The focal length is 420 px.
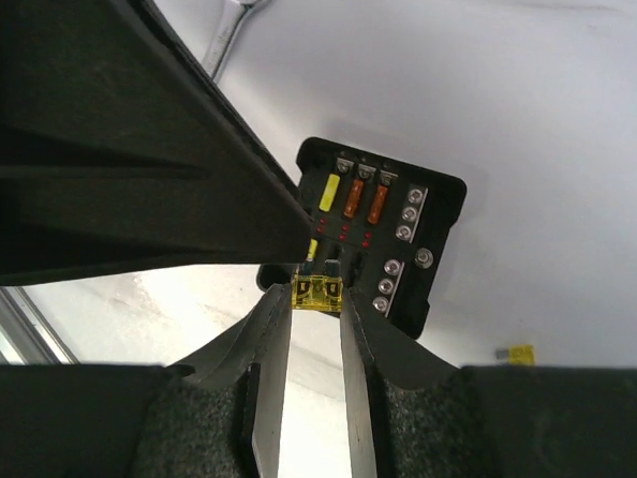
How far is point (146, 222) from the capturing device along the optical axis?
3.90 inches

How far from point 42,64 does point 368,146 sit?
0.191 meters

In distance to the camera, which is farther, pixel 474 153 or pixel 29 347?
pixel 29 347

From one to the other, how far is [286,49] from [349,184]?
4.14 inches

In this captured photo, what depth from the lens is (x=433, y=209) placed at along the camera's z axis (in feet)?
0.716

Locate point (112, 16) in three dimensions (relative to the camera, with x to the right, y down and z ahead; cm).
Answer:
(-3.7, -4.0, 7.6)

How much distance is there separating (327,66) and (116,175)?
19.8 cm

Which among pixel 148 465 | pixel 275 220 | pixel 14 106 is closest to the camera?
pixel 148 465

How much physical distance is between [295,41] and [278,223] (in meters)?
0.195

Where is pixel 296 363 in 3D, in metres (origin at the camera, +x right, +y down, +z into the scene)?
(-0.013, 0.073, 0.246)

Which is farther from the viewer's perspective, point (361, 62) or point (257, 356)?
point (361, 62)

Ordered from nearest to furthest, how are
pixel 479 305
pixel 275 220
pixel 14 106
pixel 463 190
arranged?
pixel 14 106 < pixel 275 220 < pixel 463 190 < pixel 479 305

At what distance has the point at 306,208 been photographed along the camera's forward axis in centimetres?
23.1

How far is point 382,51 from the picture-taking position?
0.253m

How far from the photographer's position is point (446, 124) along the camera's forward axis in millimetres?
242

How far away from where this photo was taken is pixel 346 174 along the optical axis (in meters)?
0.223

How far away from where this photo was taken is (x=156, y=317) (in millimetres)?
263

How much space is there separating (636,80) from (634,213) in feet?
0.240

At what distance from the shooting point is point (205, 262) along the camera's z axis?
10.9cm

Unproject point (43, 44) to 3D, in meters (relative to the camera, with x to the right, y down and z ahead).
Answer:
(-0.050, -0.035, 0.077)

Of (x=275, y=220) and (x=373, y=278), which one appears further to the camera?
(x=373, y=278)

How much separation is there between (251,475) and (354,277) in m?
0.158

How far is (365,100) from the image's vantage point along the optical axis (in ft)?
0.827
